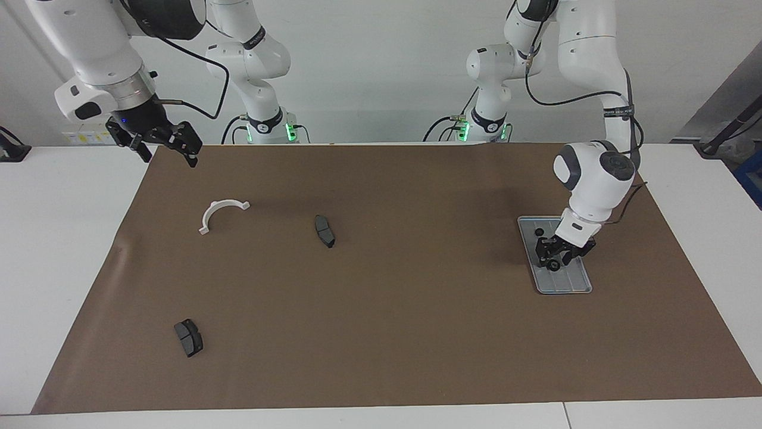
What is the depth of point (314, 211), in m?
1.080
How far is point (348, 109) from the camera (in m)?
1.901
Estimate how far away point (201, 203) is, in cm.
108.5
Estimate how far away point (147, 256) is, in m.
0.978
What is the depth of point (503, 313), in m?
0.906
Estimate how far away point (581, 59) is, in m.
0.751
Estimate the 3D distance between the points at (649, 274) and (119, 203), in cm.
150.9
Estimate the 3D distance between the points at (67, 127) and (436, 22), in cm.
187.4
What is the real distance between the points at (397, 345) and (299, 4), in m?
1.349
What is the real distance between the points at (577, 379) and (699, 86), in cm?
189.4
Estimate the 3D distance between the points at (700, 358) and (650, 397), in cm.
17.5
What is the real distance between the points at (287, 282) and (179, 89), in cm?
132.5
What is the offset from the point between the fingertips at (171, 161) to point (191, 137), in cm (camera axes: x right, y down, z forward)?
7.5, -3.2, -6.7
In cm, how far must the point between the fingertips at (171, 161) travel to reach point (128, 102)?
18.5
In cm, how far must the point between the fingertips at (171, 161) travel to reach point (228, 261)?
34.3
